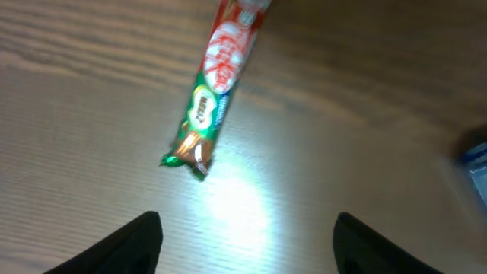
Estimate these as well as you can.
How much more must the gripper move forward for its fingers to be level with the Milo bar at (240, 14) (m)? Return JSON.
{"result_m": 0.096}
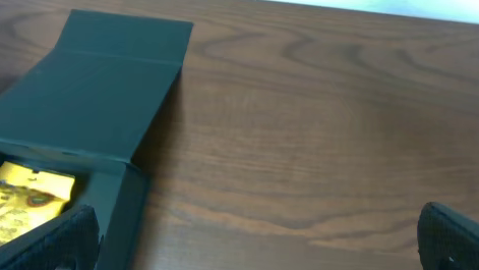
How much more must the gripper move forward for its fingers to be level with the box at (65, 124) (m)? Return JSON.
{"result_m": 0.266}
